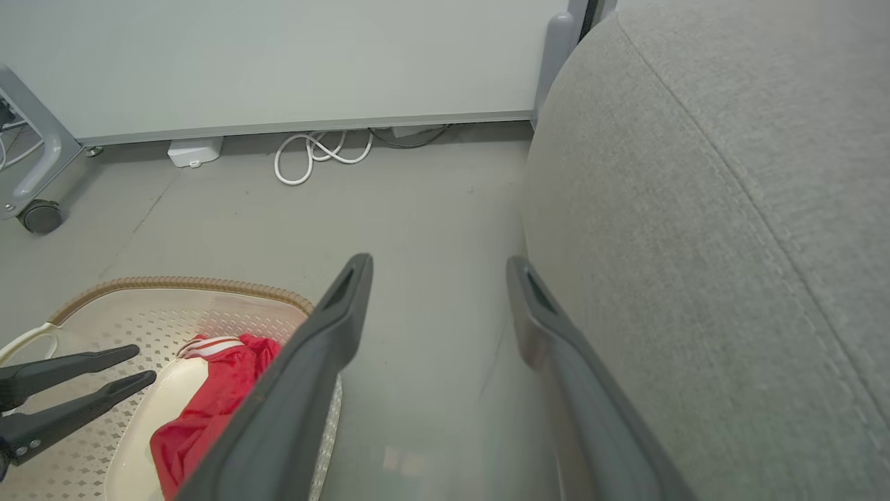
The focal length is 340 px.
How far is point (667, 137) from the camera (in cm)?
17.3
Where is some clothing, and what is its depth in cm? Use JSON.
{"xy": [208, 403], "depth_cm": 34.9}
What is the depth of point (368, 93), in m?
0.603
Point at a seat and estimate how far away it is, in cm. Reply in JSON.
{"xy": [731, 208], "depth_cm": 13.5}
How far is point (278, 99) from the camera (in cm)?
60.6
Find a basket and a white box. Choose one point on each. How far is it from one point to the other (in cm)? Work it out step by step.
Basket: pixel (181, 286), depth ≈ 33.5 cm
White box: pixel (195, 152), depth ≈ 69.1 cm
Offset across the image ≈ 34.4 cm
Depth offset = 69.1 - 33.5 = 35.6 cm
Total distance = √(offset across the image² + depth offset²) = √(34.4² + 35.6²) = 49.5 cm
